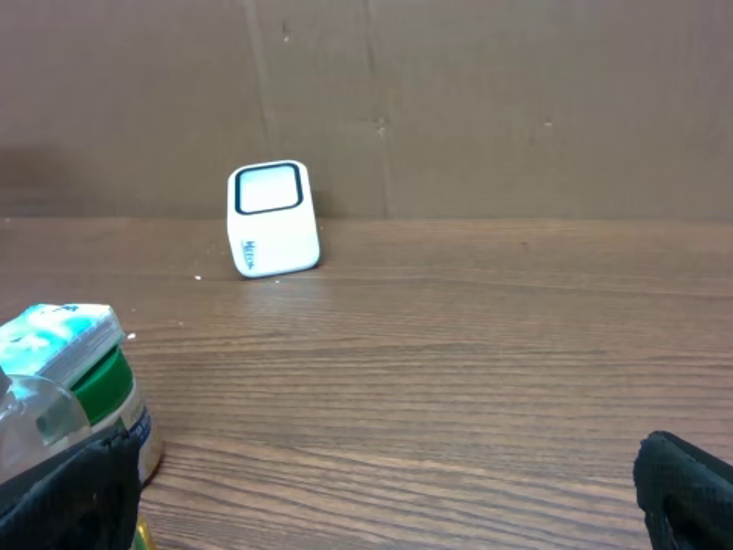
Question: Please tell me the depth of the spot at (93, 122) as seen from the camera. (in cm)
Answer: 70.1 cm

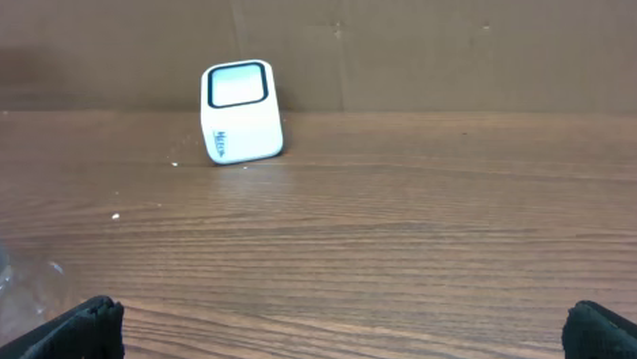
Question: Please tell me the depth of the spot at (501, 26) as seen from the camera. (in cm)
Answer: 51.9 cm

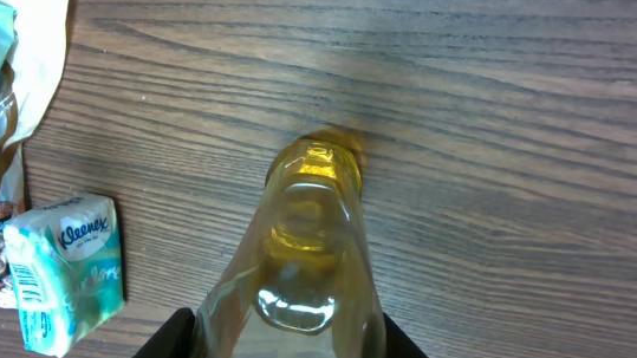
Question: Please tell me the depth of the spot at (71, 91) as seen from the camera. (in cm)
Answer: 20.0 cm

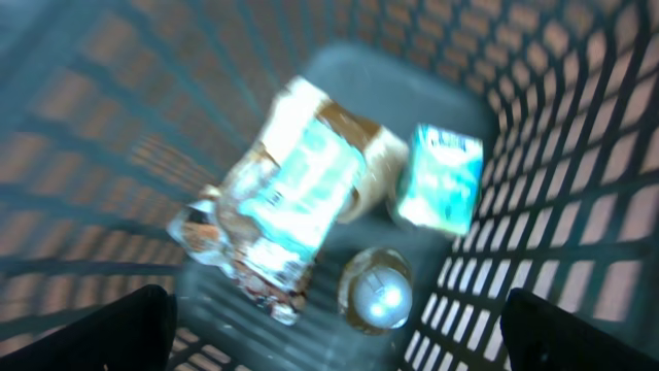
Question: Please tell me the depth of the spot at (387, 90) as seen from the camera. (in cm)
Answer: 39.2 cm

